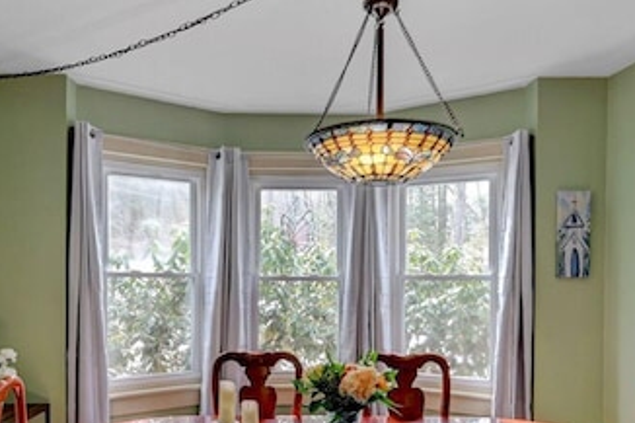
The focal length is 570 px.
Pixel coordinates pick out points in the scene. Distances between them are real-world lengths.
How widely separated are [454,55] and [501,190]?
937mm

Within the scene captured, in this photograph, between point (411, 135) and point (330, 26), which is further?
point (330, 26)

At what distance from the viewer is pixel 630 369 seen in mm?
3198

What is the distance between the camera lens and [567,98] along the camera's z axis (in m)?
3.54

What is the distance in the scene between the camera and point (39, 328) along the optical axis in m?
3.14

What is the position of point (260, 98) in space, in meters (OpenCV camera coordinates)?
(-0.38, -0.71, 3.77)

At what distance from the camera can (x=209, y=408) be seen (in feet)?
11.1

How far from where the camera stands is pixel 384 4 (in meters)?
2.04

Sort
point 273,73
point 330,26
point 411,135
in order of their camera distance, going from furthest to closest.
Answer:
point 273,73 → point 330,26 → point 411,135

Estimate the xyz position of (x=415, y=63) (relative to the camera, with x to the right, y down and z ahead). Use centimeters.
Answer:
(53, -79, 328)

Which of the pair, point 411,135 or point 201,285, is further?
point 201,285

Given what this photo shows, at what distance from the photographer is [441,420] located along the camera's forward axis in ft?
8.23

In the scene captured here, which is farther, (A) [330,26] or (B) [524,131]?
(B) [524,131]

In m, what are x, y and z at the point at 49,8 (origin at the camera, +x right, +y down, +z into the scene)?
(-1.17, -0.87, 2.50)

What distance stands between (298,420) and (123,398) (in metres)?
1.50

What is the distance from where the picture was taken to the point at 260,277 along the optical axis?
153 inches

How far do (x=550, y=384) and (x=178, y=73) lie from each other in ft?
9.28

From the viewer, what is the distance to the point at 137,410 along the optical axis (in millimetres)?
3456

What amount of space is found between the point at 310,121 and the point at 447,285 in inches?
57.8

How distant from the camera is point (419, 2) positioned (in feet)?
8.38

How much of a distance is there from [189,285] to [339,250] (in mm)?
1062

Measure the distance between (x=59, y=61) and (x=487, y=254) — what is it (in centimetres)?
282

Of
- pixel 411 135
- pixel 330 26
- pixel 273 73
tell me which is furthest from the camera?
pixel 273 73
